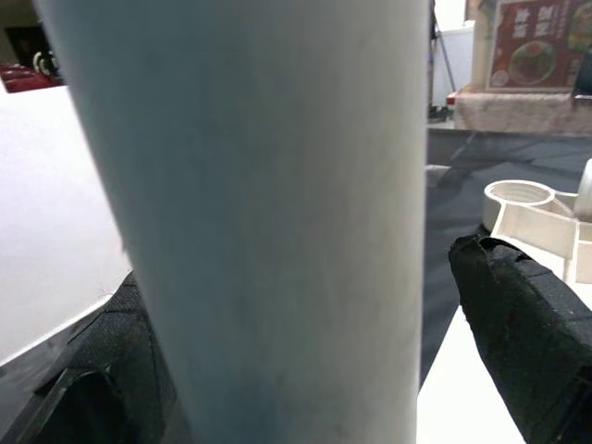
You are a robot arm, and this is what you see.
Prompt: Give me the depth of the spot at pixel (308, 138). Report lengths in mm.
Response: approx. 48 millimeters

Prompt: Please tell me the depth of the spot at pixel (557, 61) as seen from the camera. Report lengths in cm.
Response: approx. 83.9 centimeters

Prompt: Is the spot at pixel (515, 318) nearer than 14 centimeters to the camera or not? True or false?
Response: true

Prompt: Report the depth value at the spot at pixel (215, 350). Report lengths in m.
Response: approx. 0.062 meters

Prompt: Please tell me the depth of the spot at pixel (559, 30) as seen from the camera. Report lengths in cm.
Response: approx. 81.8 centimeters

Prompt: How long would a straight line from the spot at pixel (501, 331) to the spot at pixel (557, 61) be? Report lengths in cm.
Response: approx. 101.1 centimeters

